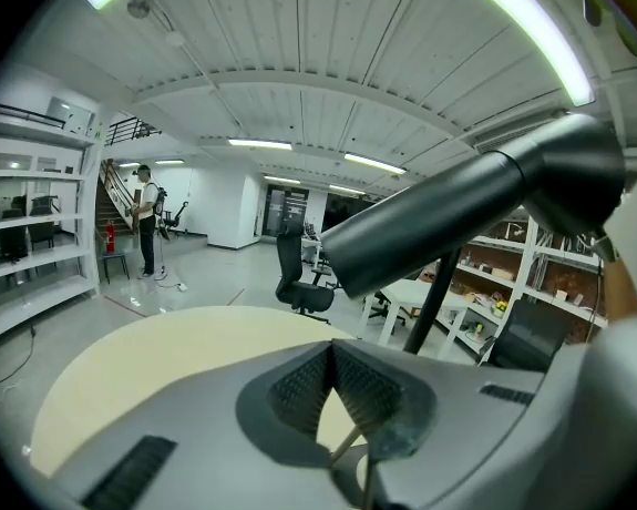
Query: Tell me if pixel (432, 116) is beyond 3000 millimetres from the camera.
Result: No.
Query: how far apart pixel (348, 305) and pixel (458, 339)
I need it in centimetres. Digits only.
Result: 184.9
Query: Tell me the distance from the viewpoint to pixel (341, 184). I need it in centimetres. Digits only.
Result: 515.2
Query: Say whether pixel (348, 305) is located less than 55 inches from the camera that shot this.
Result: No.
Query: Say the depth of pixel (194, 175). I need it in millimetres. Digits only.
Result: 4458
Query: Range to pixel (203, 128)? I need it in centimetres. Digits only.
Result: 285.8
